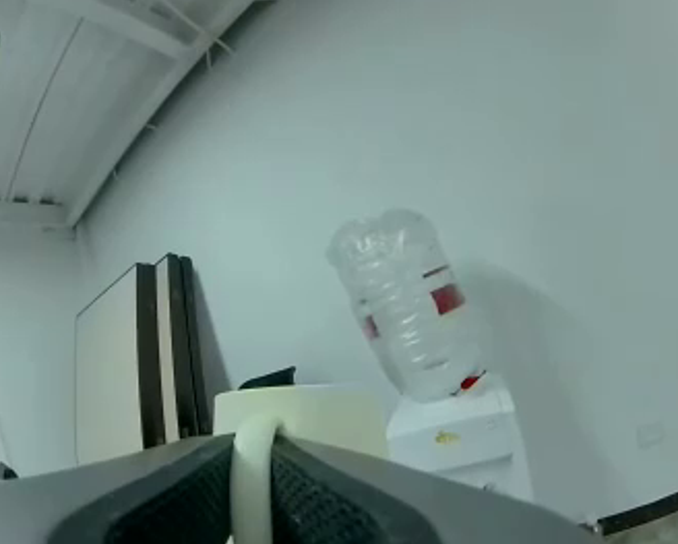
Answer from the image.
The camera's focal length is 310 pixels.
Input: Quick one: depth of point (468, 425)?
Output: It's 0.59m away.
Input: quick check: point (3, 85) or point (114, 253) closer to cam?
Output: Point (3, 85) is in front.
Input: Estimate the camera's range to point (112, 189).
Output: It's about 1.85m away.
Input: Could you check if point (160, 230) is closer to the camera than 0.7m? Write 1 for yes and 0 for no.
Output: 0
